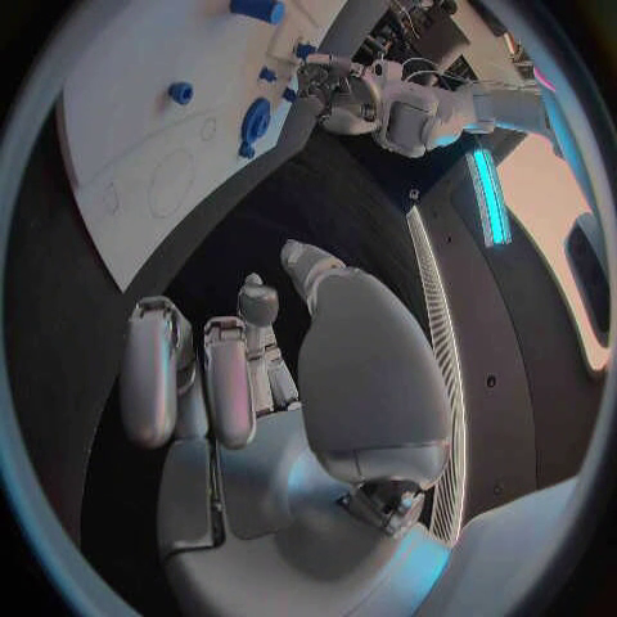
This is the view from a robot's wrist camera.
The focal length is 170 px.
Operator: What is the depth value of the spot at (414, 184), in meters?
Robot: roughly 2.210 m
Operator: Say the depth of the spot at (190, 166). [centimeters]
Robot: roughly 14.1 cm
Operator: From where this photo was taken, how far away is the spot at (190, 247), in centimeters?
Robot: roughly 25.4 cm
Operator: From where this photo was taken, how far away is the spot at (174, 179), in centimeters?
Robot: roughly 12.8 cm
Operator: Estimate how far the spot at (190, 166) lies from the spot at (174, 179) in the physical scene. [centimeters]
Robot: roughly 2.5 cm
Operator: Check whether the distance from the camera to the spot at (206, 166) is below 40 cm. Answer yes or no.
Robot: yes
